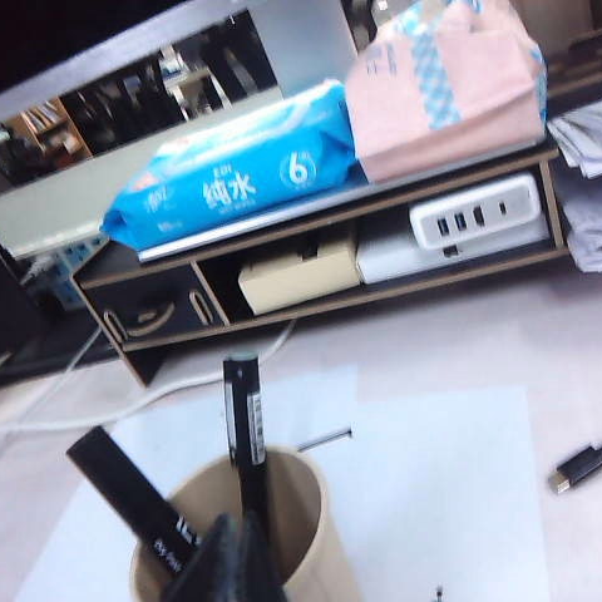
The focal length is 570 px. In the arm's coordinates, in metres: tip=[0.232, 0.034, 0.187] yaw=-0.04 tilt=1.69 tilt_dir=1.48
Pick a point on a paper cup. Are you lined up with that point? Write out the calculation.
Paper cup: at (321, 573)
Going straight down, the gripper lands: below the image
Error right in the image ~ -0.016 m
Error up in the image ~ 0.059 m
Image right, in the arm's axes = (cos(yaw), sin(yaw)) = (cos(-0.04), sin(-0.04)) = (0.999, -0.040)
Image up, in the arm's axes = (-sin(yaw), cos(yaw)) = (0.040, 0.999)
Move = error right * image right + error up * image up = -0.016 * (0.999, -0.040) + 0.059 * (0.040, 0.999) = (-0.014, 0.060) m
New position = tip + move = (0.232, 0.034) + (-0.014, 0.060) = (0.218, 0.094) m
Distance to move = sqrt((-0.014)**2 + 0.060**2) = 0.062 m
Lined up (within 0.02 m)? 0.062 >= 0.02, so no
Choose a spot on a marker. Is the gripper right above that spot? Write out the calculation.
Marker: at (159, 527)
Going straight down, the gripper lands: below the image
Error right in the image ~ -0.069 m
Error up in the image ~ 0.079 m
Image right, in the arm's axes = (cos(yaw), sin(yaw)) = (cos(-0.04), sin(-0.04)) = (0.999, -0.040)
Image up, in the arm's axes = (-sin(yaw), cos(yaw)) = (0.040, 0.999)
Move = error right * image right + error up * image up = -0.069 * (0.999, -0.040) + 0.079 * (0.040, 0.999) = (-0.066, 0.082) m
New position = tip + move = (0.232, 0.034) + (-0.066, 0.082) = (0.166, 0.116) m
Distance to move = sqrt((-0.066)**2 + 0.082**2) = 0.105 m
Lined up (within 0.02 m)? 0.105 >= 0.02, so no
